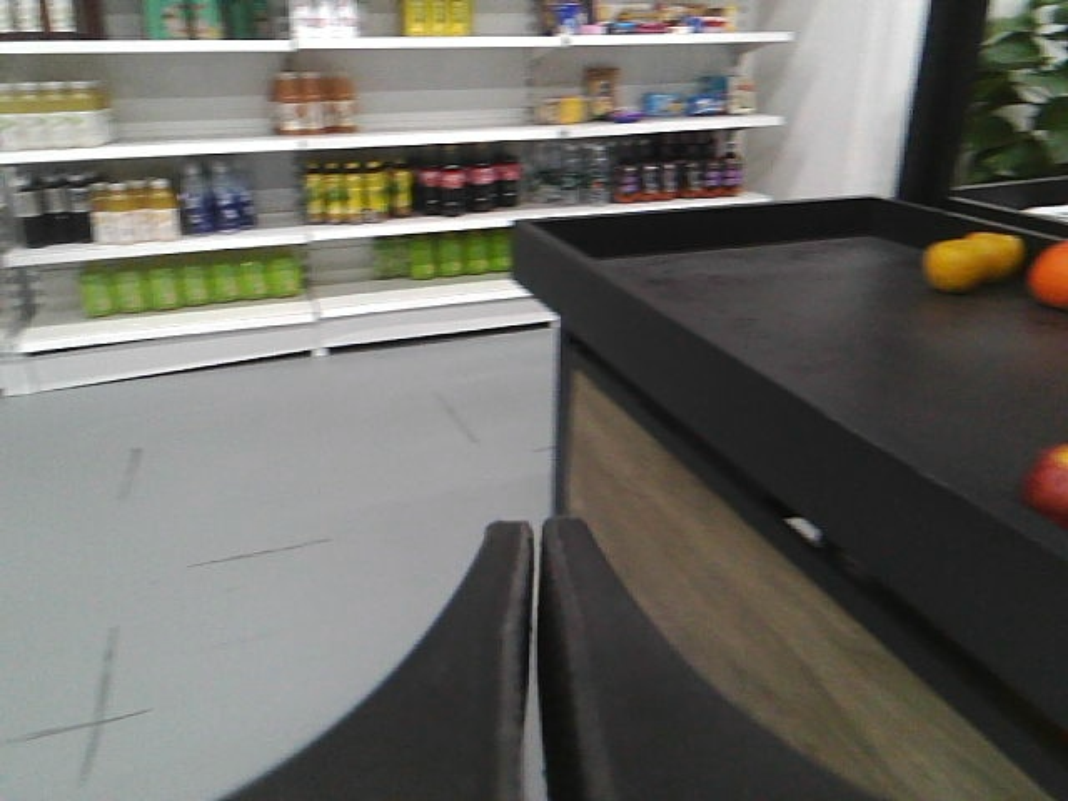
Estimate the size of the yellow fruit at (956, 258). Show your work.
Actual size: about 7.8 cm
Endpoints: (956, 239), (956, 292)
Size in pixels = 292 - 239 = 53 px
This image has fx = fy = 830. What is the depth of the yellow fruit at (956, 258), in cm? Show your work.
Distance = focal length * actual size / size in pixels = 830 * 7.8 / 53 = 122.2 cm
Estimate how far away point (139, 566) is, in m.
1.76
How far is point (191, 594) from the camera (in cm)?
166.5
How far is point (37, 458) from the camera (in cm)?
222.6
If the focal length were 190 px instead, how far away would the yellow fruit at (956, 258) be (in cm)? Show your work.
Distance = focal length * actual size / size in pixels = 190 * 7.8 / 53 = 28.0 cm
